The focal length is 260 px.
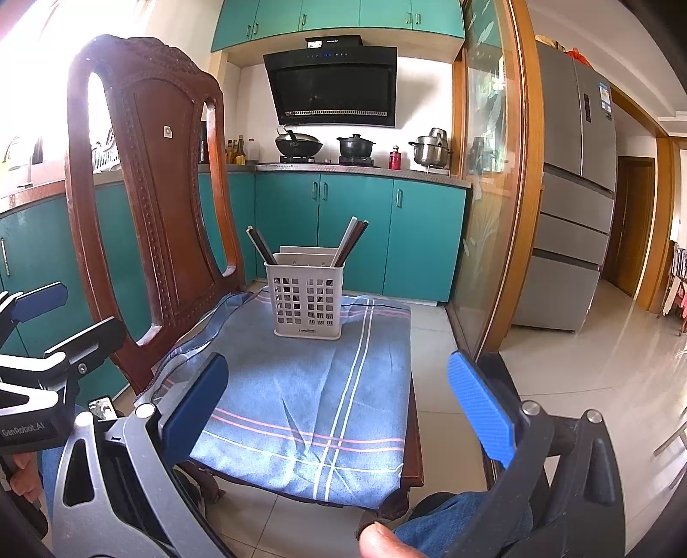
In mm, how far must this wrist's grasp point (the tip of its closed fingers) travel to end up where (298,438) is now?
235

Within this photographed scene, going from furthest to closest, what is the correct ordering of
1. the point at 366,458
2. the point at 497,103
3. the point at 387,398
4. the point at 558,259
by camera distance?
the point at 558,259 > the point at 497,103 > the point at 387,398 > the point at 366,458

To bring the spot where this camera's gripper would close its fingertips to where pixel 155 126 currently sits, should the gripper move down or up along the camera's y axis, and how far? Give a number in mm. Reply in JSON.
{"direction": "up", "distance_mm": 290}

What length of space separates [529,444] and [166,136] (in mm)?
542

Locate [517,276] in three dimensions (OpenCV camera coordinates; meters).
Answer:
(0.773, -0.010, 0.964)

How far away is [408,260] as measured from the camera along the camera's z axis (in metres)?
1.509

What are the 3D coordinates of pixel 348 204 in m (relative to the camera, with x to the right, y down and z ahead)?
(0.048, -0.419, 1.457)

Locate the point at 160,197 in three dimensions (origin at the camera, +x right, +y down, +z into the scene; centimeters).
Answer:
(-29.2, -13.3, 34.3)

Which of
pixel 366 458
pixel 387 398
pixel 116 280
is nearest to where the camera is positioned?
pixel 366 458

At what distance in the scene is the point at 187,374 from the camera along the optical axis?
0.357 m

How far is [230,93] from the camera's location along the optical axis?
5.351ft

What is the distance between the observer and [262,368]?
418 mm

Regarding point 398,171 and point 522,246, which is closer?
point 522,246

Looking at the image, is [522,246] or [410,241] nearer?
[522,246]

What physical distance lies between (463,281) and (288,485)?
134.6 cm

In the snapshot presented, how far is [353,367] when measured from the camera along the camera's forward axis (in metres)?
0.427

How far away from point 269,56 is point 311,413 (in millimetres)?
1968

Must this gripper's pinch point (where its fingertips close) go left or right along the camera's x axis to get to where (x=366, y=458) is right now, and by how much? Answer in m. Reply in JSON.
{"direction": "right", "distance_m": 0.031}

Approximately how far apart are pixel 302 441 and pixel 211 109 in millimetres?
668

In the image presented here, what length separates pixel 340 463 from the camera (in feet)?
0.832

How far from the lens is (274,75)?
139.6 centimetres

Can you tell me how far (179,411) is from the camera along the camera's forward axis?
0.066 metres

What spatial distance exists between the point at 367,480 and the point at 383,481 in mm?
18

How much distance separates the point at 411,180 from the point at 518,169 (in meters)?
0.693

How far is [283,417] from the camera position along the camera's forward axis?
32.2 centimetres

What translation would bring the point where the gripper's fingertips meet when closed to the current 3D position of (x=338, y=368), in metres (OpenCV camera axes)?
(-0.002, 0.114, 0.299)

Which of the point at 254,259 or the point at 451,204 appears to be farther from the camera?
the point at 254,259
